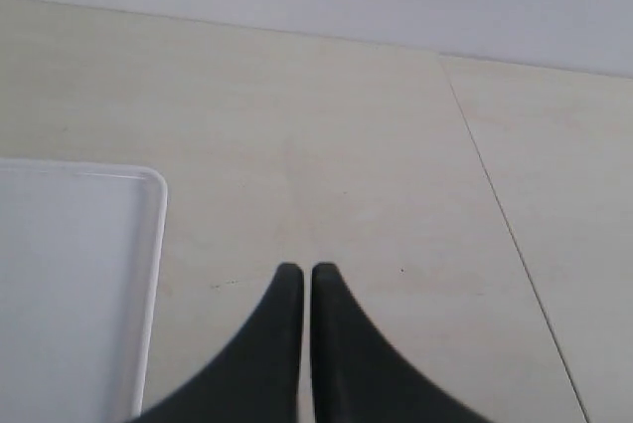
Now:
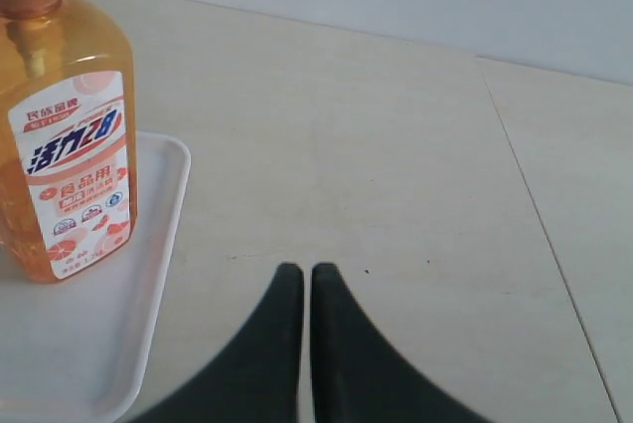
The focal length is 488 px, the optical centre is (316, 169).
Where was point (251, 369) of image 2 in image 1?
on the gripper
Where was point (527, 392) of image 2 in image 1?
[498, 389]
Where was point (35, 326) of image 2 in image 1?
[30, 373]
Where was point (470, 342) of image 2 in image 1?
[445, 347]
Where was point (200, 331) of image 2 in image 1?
[190, 362]
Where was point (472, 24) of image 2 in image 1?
[434, 25]
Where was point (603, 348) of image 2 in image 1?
[567, 340]
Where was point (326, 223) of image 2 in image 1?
[304, 241]
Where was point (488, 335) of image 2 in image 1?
[461, 338]
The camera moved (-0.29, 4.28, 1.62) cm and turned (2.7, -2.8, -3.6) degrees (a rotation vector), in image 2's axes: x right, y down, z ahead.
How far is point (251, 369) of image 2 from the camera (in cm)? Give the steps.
In image 1: it moves with the camera, so can't triangulate
Depth by eye ≈ 7.2 cm
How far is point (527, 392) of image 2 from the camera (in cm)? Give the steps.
In image 1: (498, 389)
Lens distortion: small
Without the rotation = (498, 389) rotated by (-2.7, 2.8, 3.6) degrees = (515, 434)
Disparity in y = 434 - 392 = 42 px
Pixels from centre = 434 - 169 = 265 px
Depth = (focal length × move down - pixels from centre × move ahead) / disparity = (488 × 4.28 - 265 × 1.62) / 42 = (2088.64 - 429.3) / 42 = 1659.34 / 42 = 39.5 cm
